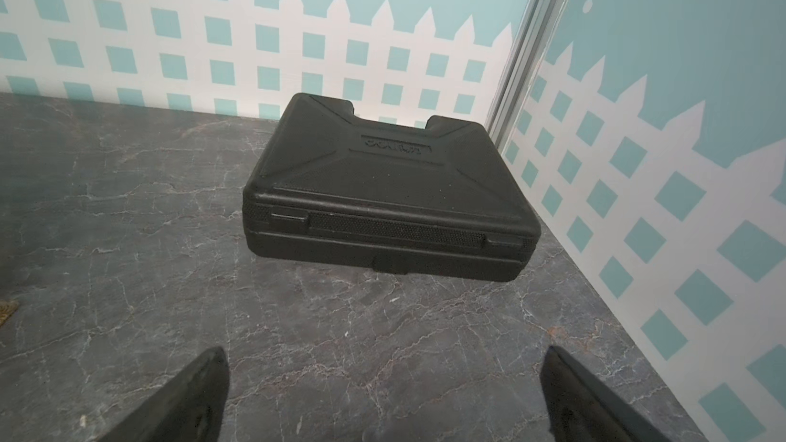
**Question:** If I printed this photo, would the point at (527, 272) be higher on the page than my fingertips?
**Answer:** Yes.

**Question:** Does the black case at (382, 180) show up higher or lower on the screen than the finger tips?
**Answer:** Higher.

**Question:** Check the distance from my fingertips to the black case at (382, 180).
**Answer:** 0.174m.

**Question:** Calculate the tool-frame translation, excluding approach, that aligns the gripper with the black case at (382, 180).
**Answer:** 0.005m left, 0.022m down.

